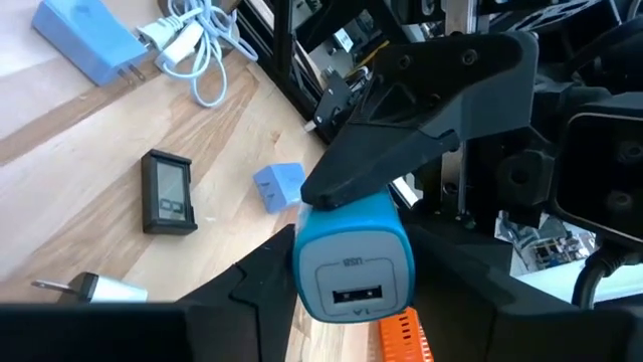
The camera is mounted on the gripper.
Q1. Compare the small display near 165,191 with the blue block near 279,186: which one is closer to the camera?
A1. the small display

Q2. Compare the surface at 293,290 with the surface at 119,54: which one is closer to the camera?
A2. the surface at 293,290

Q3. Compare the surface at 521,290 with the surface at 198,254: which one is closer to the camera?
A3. the surface at 521,290

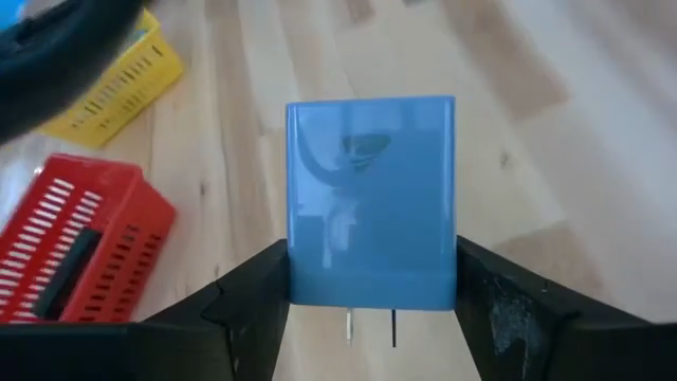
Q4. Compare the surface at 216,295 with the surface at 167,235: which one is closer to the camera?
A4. the surface at 216,295

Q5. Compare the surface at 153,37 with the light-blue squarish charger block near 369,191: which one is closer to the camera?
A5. the light-blue squarish charger block near 369,191

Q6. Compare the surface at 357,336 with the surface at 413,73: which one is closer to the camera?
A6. the surface at 357,336

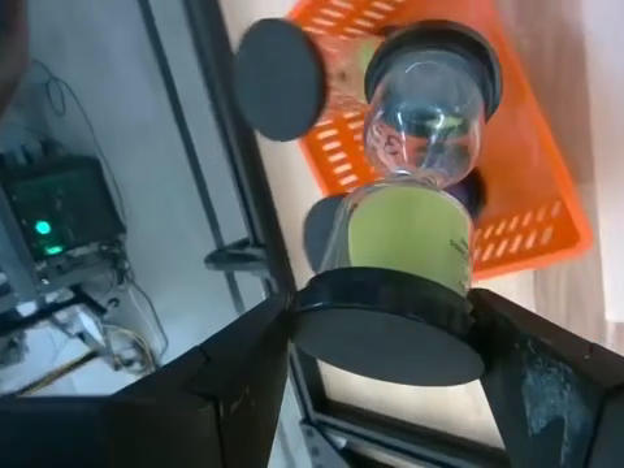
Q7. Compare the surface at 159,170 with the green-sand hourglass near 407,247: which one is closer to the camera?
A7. the green-sand hourglass near 407,247

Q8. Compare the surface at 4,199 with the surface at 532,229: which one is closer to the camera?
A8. the surface at 532,229

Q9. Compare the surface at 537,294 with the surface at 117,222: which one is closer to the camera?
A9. the surface at 537,294

